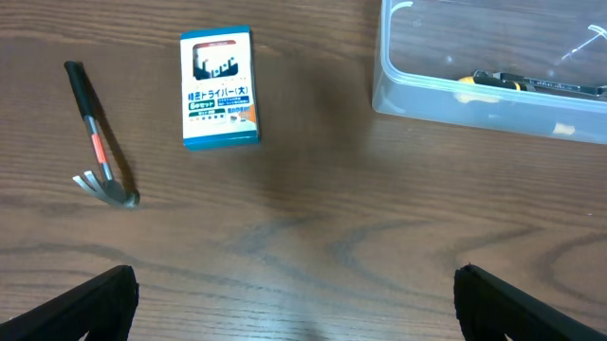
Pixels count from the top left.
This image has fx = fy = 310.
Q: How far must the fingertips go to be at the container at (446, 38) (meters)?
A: 0.371 m
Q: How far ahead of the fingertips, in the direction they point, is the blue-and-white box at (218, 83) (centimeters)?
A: 26.3 cm
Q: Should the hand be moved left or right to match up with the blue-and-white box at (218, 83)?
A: left
